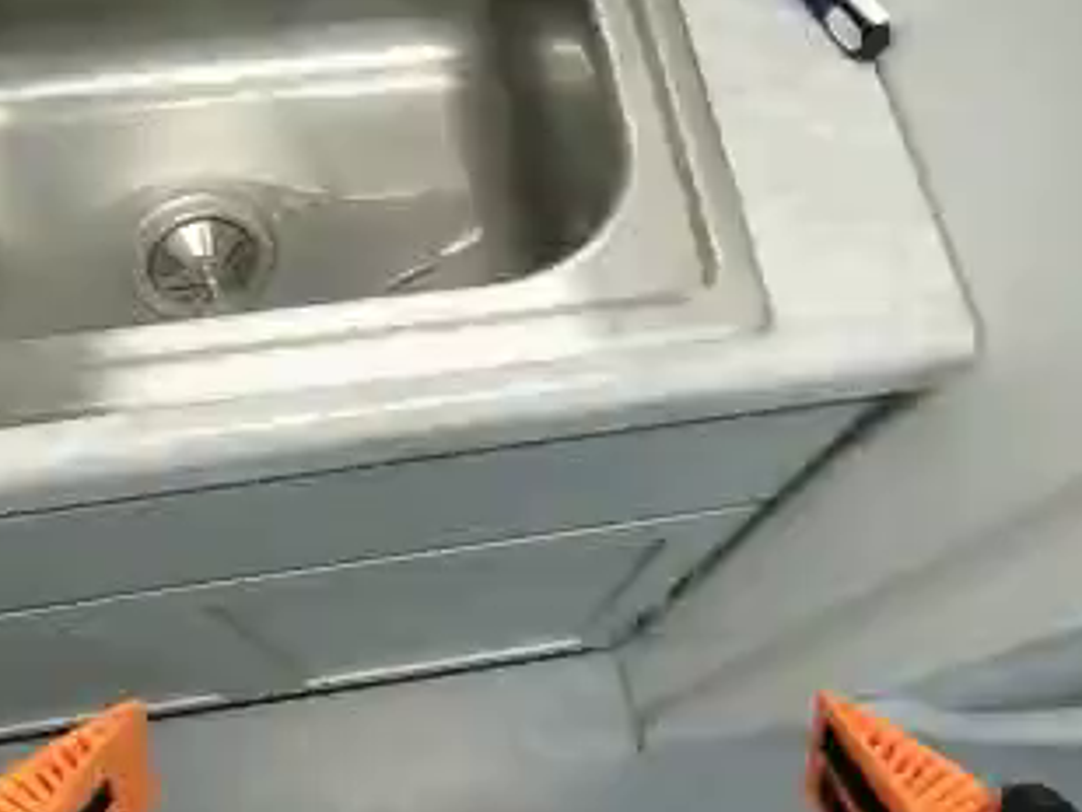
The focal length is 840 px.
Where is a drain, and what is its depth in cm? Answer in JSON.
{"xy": [204, 239], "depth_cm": 65.1}
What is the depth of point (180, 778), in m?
1.149
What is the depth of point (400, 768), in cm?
116.7
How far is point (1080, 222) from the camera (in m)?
0.310
